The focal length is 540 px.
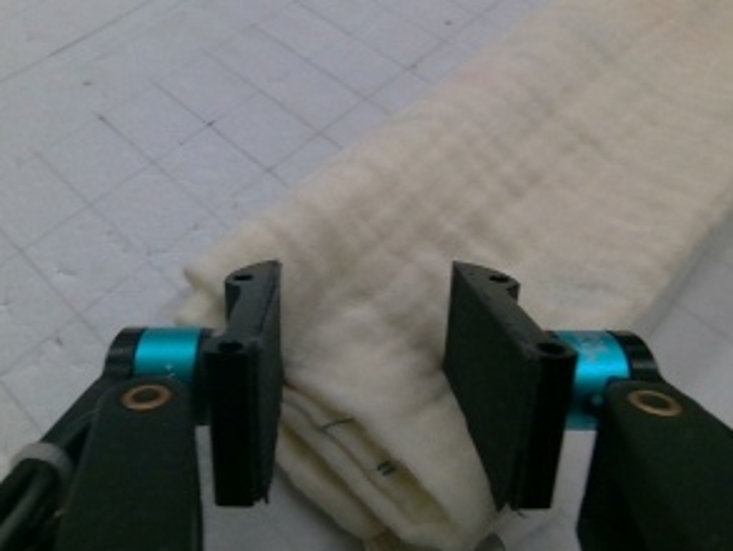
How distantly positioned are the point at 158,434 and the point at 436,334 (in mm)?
58

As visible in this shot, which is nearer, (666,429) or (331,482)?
(666,429)

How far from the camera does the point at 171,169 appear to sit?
13.8cm

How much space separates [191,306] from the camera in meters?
0.10

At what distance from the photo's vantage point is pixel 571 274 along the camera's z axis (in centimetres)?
11.8

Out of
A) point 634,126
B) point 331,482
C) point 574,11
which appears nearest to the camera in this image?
point 331,482

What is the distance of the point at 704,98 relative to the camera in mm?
174

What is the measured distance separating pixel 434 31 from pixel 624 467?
6.07 inches

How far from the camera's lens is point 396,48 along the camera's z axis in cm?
17.3

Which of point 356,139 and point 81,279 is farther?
point 356,139

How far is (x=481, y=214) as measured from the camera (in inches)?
5.12

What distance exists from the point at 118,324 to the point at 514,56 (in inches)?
5.36

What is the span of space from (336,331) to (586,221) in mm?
68

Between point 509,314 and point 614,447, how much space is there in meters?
0.02

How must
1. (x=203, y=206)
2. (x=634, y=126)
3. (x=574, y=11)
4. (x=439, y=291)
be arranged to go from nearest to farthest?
1. (x=439, y=291)
2. (x=203, y=206)
3. (x=634, y=126)
4. (x=574, y=11)

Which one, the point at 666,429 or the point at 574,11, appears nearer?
the point at 666,429

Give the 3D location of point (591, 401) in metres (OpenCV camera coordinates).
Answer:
(0.031, 0.017, 0.078)

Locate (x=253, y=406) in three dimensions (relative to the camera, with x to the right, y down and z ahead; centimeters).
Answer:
(-1.5, 1.7, 6.9)

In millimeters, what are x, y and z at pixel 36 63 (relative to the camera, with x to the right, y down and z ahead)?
(-98, -63, 152)

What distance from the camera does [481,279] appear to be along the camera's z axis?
9.3 centimetres

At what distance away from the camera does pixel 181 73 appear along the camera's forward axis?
0.515ft

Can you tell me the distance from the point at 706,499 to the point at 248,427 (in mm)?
50

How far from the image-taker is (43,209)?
0.13 metres
